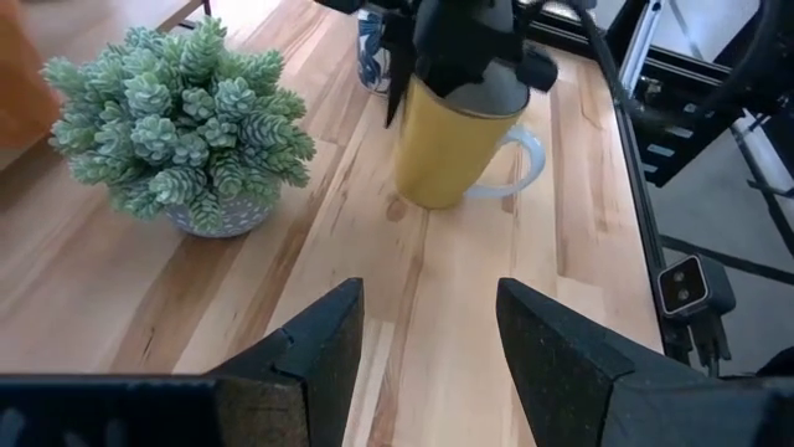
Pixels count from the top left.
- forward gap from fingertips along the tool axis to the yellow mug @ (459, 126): 198 mm
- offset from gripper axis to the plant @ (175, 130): left by 129 mm, then up by 31 mm
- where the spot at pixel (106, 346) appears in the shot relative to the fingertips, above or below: below
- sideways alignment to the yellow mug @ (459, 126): right by 32 mm
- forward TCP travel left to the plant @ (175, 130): 118 mm
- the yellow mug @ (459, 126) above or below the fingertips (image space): above
